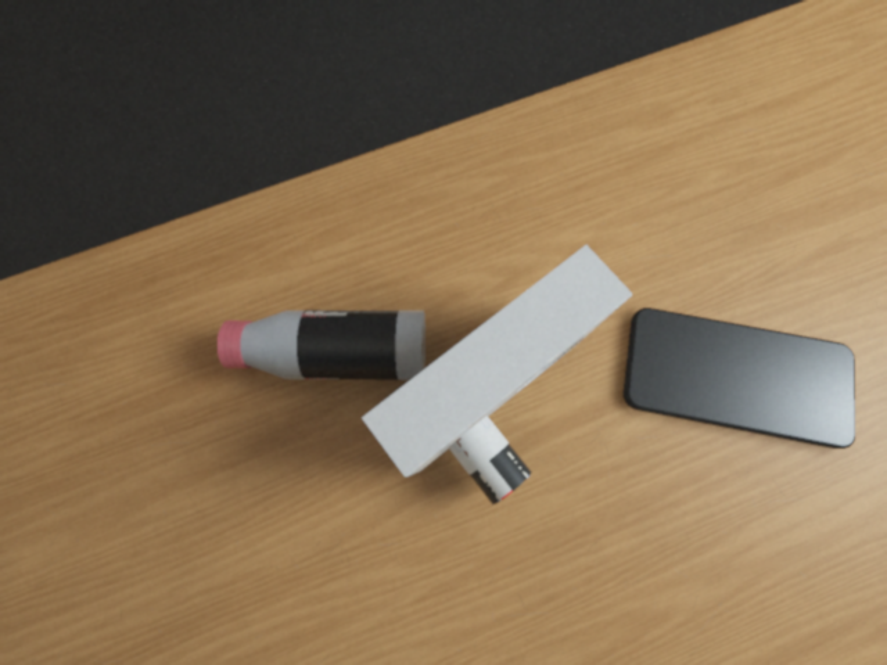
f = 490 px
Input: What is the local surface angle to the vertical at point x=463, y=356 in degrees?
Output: 90
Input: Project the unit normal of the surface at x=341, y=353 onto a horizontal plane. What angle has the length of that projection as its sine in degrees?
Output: 27
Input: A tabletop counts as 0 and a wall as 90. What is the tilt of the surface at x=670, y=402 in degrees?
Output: 0
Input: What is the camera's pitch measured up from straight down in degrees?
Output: 14
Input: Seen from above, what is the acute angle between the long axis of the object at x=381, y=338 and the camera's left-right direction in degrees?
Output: 0
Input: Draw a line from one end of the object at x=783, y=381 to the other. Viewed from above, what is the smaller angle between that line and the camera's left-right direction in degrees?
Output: 11
